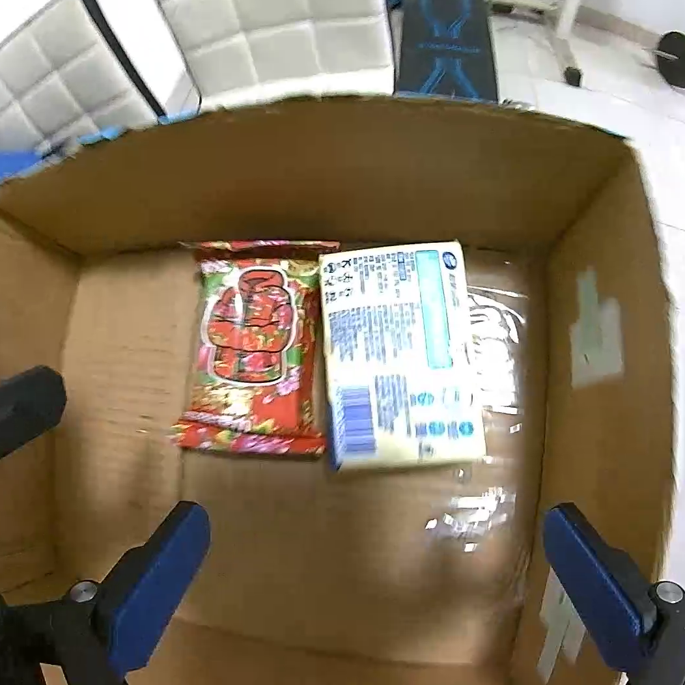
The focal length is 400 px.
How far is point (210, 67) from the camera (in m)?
0.527
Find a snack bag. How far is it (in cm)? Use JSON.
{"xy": [252, 346], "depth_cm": 19.3}
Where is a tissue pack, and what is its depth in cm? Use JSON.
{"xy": [402, 352], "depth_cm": 14.4}
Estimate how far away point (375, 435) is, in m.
0.144
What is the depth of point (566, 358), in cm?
16.2
